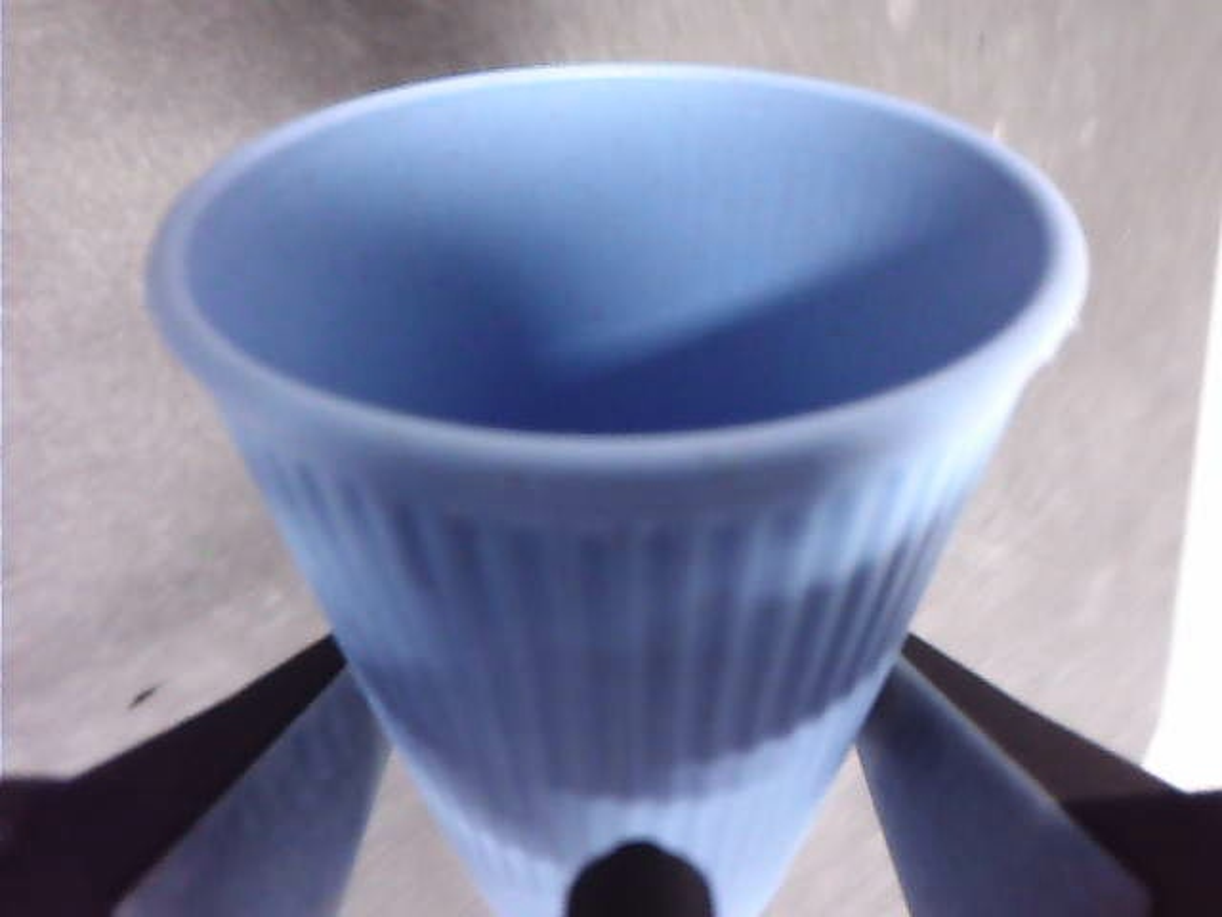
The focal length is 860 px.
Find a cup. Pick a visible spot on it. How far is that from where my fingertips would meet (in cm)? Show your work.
Where the fingertips would meet: pixel (625, 622), depth ≈ 13.4 cm
Cup: pixel (631, 480), depth ≈ 5.4 cm
Forward = object depth - fingertip depth = 5.4 - 13.4 = -8.0 cm
Right of the fingertips ≈ 0.0 cm
Down from the fingertips ≈ -2.4 cm
Distance = √(forward² + right² + down²) = √((-8.0)² + 0.0² + (-2.4)²) = 8.4 cm
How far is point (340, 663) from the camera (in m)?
0.104
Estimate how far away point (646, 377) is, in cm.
13.1
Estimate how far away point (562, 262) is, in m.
0.120
